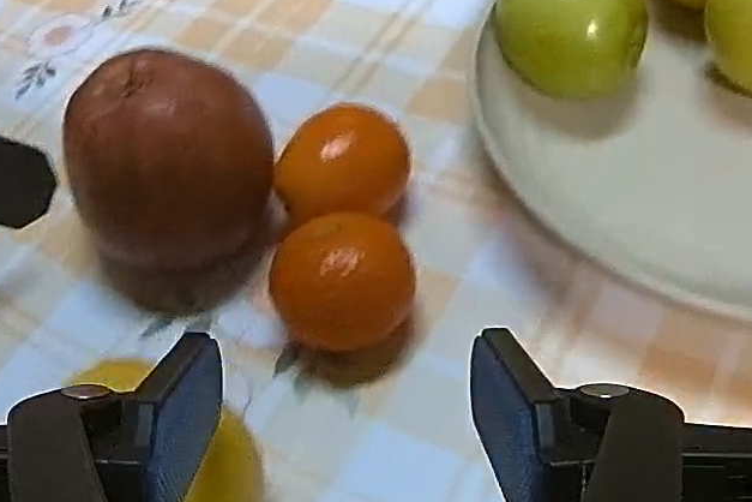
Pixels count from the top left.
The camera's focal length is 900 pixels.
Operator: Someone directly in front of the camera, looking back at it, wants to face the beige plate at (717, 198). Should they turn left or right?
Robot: left
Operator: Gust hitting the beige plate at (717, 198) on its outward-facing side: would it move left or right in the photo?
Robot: left
